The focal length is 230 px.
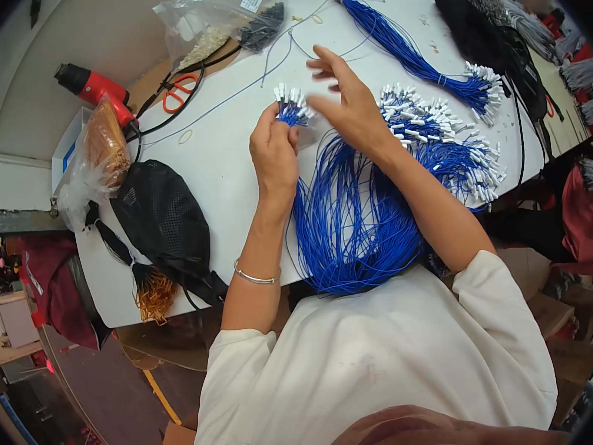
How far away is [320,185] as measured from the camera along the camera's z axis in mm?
321

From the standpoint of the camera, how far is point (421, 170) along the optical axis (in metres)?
0.23

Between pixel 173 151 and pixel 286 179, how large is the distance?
0.886ft

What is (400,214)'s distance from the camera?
29.6 centimetres

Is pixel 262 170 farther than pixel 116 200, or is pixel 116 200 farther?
pixel 116 200

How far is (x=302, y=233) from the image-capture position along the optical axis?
1.051 ft

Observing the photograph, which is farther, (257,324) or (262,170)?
(257,324)

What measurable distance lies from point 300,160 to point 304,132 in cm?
4.5

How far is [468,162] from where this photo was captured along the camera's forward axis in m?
0.27

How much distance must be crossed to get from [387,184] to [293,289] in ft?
1.24

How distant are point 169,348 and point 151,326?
145 mm

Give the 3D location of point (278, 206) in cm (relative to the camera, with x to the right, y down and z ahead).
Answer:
(-2.0, -1.8, 25.6)

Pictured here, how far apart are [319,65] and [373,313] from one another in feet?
1.05

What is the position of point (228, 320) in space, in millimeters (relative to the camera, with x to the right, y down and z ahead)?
(-96, 140, 294)

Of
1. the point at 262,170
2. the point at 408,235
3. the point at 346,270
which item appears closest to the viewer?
the point at 262,170

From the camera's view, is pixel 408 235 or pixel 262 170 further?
pixel 408 235

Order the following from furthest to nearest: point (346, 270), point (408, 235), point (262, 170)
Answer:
1. point (346, 270)
2. point (408, 235)
3. point (262, 170)

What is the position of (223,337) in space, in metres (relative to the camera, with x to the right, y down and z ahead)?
(-0.101, 0.162, 0.281)

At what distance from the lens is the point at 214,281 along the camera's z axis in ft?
1.17

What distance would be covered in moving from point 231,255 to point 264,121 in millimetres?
210

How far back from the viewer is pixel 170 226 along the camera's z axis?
0.29m

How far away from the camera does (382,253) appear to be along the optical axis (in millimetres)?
309

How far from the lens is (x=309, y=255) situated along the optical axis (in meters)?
0.32
